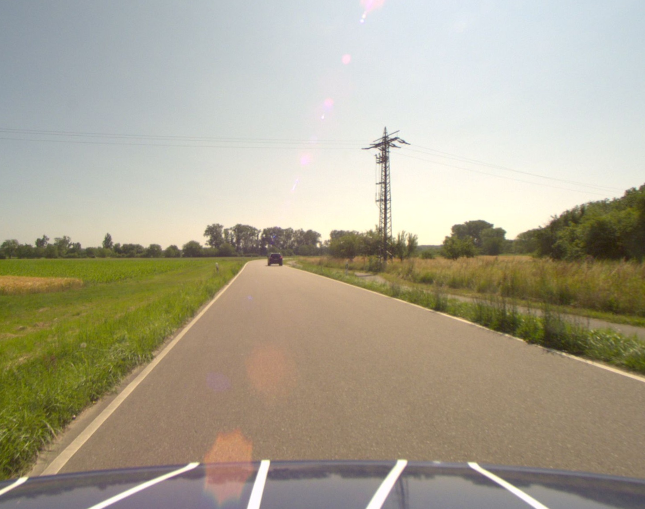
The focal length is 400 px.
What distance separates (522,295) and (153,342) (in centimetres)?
1283

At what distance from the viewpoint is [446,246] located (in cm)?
6442

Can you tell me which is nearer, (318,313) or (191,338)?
(191,338)

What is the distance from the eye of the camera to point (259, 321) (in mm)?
9651

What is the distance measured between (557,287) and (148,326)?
476 inches

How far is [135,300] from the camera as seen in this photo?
17657 millimetres

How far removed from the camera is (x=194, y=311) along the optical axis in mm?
10374

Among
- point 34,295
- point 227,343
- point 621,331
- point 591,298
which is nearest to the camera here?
point 227,343

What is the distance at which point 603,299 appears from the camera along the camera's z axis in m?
11.7

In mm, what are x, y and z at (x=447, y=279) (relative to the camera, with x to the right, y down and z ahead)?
(5966, 1226, 21139)

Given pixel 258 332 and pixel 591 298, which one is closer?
pixel 258 332

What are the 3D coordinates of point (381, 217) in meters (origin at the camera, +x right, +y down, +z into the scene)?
(5.44, -3.68, 40.94)

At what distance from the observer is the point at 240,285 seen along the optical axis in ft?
66.4

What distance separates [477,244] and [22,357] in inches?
2530

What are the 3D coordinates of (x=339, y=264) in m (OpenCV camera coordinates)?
(1.65, 1.25, 49.57)

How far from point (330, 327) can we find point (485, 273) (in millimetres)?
10835

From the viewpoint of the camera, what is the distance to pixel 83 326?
11046mm

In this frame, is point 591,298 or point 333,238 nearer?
point 591,298

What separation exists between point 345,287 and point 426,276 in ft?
20.5

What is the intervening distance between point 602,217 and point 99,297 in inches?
2052

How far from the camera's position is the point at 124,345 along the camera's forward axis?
20.3 ft

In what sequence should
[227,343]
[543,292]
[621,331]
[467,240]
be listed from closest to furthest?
[227,343], [621,331], [543,292], [467,240]

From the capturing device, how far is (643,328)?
963 centimetres
